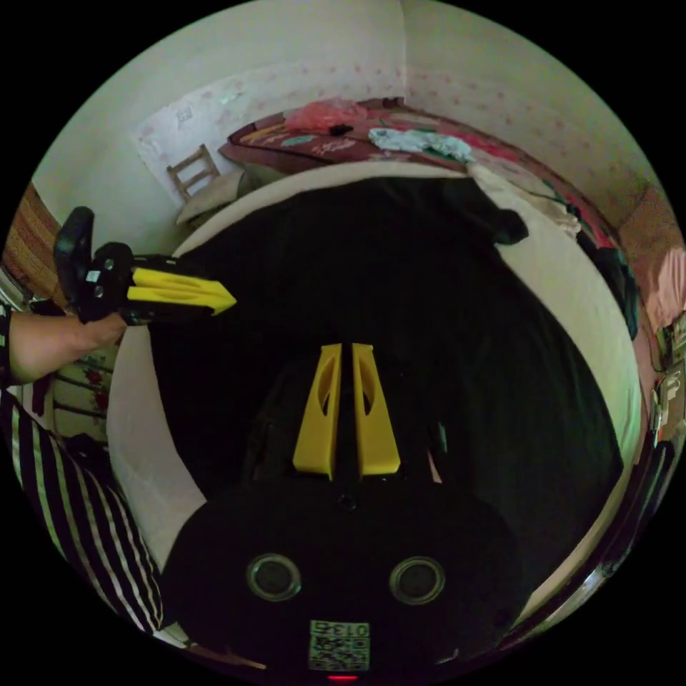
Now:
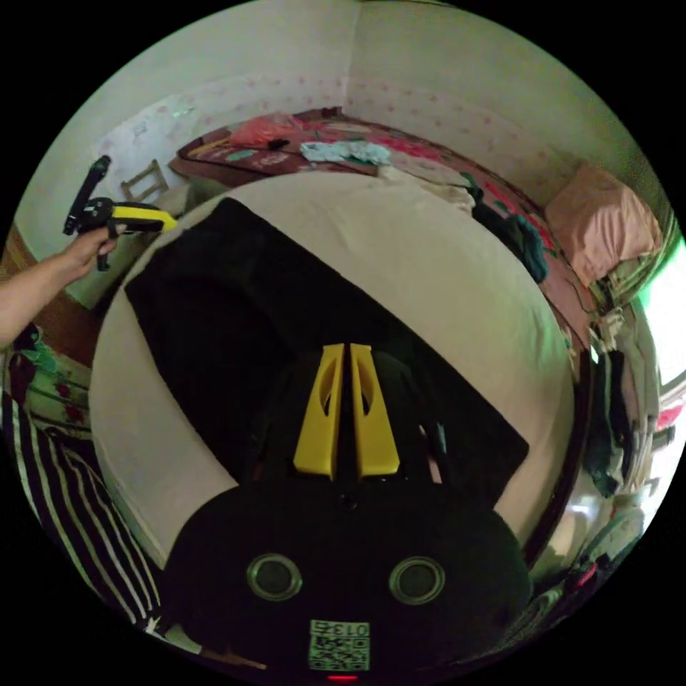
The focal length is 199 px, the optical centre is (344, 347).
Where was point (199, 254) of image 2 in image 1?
[236, 267]
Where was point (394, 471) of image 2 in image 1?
on the gripper
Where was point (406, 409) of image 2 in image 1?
on the gripper
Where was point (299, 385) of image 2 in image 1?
on the gripper
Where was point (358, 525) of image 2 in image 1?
on the gripper
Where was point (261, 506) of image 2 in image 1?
on the gripper
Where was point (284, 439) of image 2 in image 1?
on the gripper
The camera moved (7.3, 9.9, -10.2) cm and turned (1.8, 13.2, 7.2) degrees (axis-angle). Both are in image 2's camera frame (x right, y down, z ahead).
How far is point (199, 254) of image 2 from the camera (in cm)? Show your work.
In image 1: (236, 267)
Lens distortion: too large to triangulate
Depth by eye ≈ 28.9 cm
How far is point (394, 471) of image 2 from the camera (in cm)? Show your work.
In image 1: it moves with the camera, so can't triangulate
Depth by eye ≈ 5.7 cm
